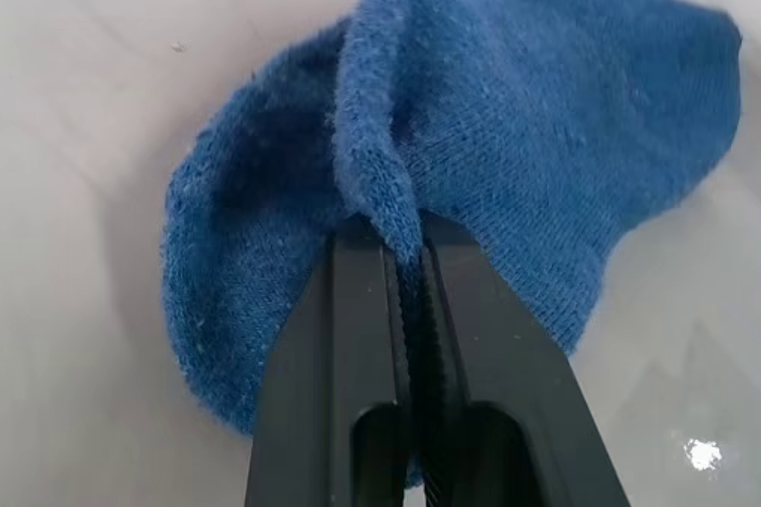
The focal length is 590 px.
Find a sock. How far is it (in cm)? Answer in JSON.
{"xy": [456, 171], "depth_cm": 10.5}
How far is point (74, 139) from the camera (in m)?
0.104
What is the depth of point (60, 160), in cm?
10.1
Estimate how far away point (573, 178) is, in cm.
13.0
